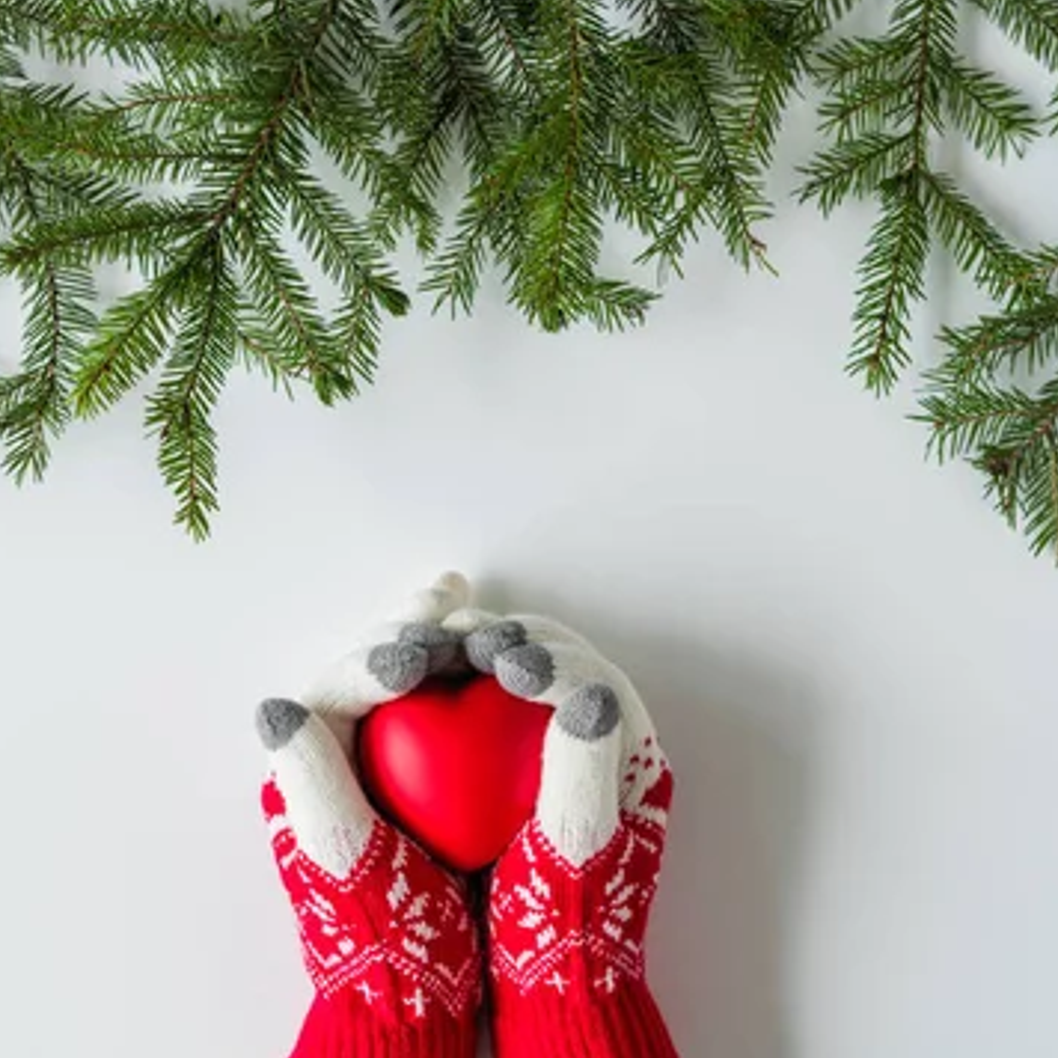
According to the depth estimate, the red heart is 1.03 m from the camera.
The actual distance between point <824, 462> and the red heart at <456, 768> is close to 0.21 m.
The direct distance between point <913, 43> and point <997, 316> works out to 0.12 m.
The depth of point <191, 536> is 1.09 m.
